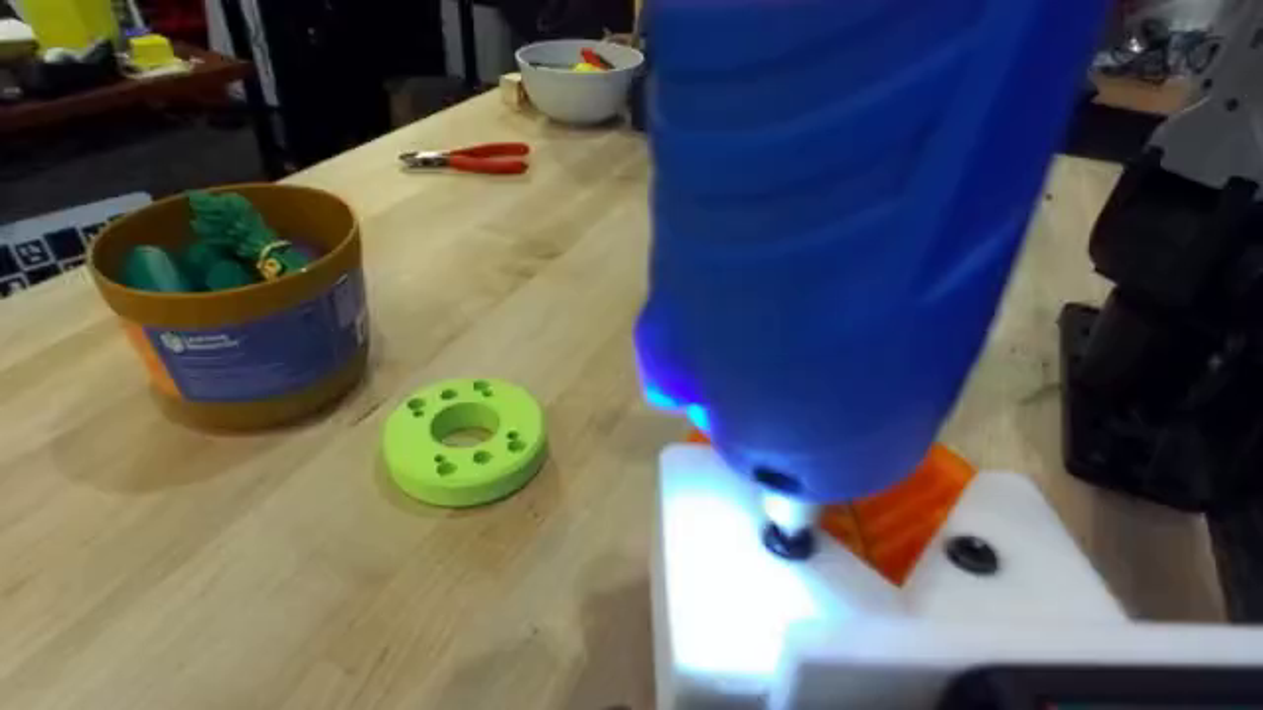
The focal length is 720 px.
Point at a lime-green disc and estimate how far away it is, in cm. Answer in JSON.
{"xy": [462, 440], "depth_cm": 40.9}
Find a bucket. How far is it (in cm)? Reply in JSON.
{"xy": [251, 352], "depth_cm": 37.6}
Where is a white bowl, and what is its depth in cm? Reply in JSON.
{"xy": [581, 97], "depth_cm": 82.4}
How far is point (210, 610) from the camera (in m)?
0.321
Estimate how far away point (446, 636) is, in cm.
31.5
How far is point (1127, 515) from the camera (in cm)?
38.7
